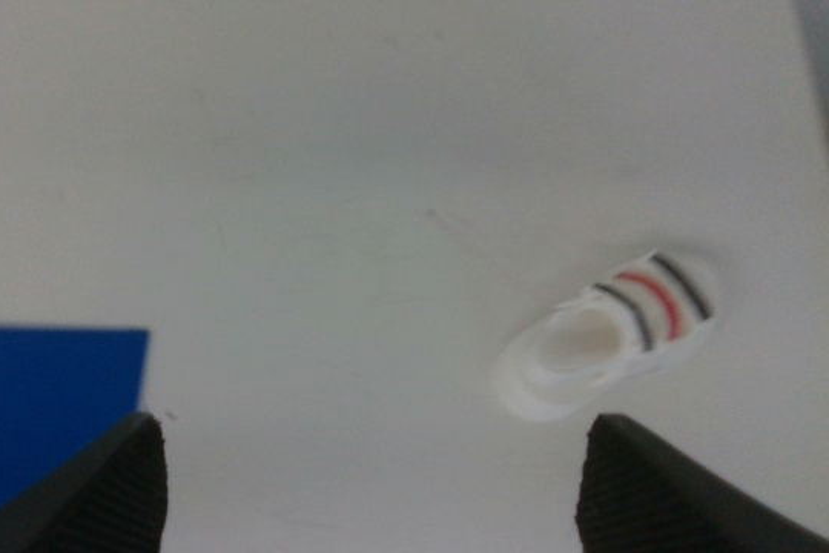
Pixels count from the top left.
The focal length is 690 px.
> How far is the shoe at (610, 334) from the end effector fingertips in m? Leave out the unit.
0.257
